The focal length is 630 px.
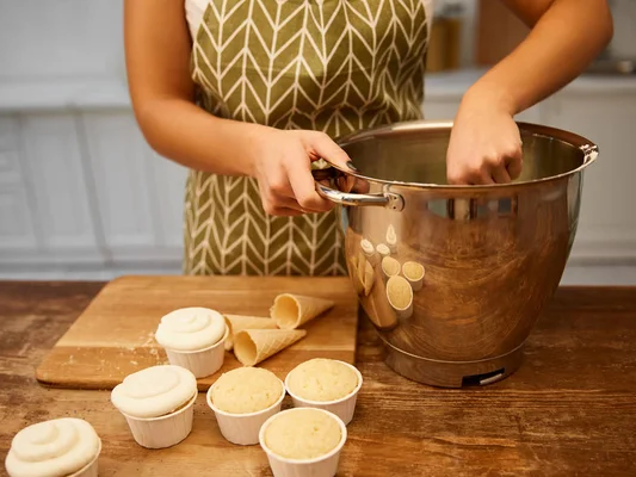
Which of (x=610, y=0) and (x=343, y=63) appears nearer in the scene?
(x=343, y=63)

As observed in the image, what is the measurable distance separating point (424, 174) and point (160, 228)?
6.93 ft

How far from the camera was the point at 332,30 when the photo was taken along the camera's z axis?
1.05 meters

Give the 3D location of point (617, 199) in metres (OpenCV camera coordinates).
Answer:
(1.30, -0.17, 2.75)

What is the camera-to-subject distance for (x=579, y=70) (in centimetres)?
101

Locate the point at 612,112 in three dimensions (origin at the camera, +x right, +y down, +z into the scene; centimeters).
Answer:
(120, -51, 257)

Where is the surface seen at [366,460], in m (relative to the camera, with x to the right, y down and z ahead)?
(0.06, 0.25, 0.72)

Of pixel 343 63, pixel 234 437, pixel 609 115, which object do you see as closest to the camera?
pixel 234 437

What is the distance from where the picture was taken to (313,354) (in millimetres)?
930

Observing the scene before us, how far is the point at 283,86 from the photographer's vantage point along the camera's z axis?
1058 mm

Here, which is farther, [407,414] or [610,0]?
[610,0]

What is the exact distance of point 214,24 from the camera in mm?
1045

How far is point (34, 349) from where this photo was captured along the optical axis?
984mm

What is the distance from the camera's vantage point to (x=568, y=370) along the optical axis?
858 millimetres

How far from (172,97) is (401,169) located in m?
0.43

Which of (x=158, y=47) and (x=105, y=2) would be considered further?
(x=105, y=2)

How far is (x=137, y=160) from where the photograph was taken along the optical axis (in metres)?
2.79

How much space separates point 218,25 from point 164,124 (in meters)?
0.19

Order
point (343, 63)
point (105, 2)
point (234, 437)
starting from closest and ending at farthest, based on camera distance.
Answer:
point (234, 437)
point (343, 63)
point (105, 2)

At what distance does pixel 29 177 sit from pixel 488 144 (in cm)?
260

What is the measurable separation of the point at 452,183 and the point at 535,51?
32 cm

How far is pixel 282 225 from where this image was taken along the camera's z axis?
1.16m

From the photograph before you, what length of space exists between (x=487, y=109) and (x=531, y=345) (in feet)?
1.15
